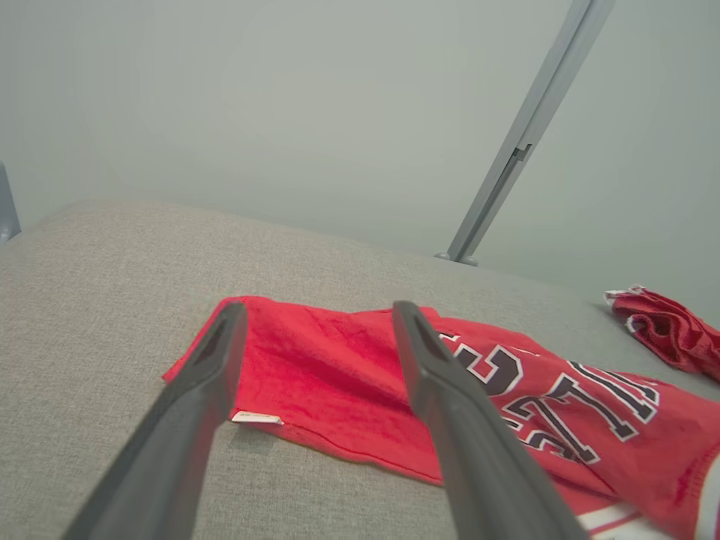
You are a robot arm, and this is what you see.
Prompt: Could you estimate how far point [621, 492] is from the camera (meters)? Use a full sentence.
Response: The z-distance from the camera to point [621, 492] is 0.249 m.

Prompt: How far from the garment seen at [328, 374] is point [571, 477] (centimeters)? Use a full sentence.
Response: The distance of point [571, 477] from the garment seen at [328, 374] is about 17.2 cm.

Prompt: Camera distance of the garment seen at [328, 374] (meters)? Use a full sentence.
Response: The garment seen at [328, 374] has a depth from the camera of 0.263 m.

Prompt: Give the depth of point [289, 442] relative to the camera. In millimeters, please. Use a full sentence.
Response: Looking through the camera, point [289, 442] is about 231 mm away.

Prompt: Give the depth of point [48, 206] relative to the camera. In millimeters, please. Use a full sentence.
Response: Point [48, 206] lies at roughly 695 mm from the camera.

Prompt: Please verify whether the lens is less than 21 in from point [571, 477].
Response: Yes

